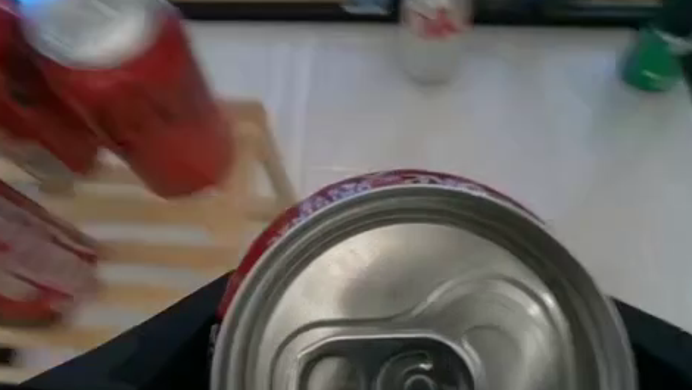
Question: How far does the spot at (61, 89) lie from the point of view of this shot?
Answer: I'd say 204 mm.

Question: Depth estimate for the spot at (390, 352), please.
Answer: 69 mm or so.

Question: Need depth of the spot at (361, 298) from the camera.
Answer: Its depth is about 72 mm.

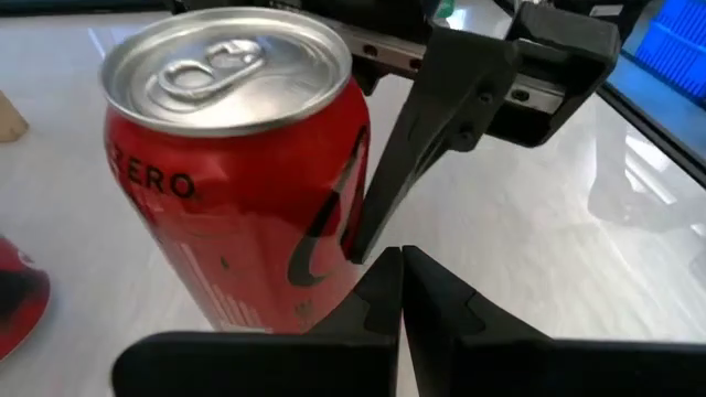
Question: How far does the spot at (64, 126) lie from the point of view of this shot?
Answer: I'd say 275 mm.

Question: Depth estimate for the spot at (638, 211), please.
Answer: 214 mm or so.

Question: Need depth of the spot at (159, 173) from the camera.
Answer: Its depth is about 77 mm.

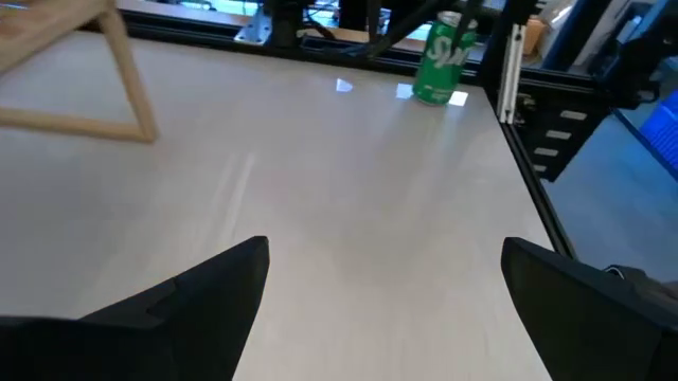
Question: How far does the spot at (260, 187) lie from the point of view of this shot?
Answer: I'd say 376 mm.

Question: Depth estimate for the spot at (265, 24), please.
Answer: 622 mm or so.

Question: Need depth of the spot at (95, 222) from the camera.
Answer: Its depth is about 320 mm.

